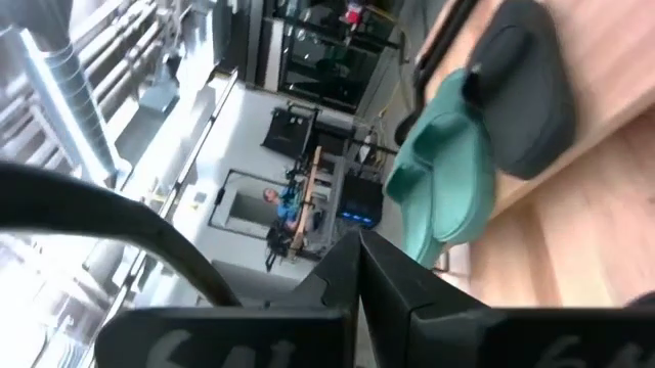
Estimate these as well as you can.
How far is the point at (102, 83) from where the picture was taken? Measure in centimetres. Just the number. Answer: 323.0
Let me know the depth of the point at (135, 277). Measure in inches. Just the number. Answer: 138.1
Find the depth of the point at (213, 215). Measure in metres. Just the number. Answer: 4.421
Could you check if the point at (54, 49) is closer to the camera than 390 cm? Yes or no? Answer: yes
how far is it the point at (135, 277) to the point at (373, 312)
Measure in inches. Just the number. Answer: 162.0
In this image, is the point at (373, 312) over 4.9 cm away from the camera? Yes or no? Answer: yes
